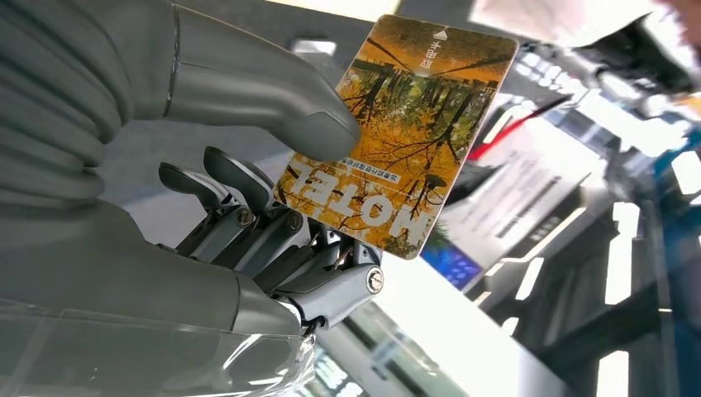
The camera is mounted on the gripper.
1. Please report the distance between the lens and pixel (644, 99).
Approx. 1.56 metres
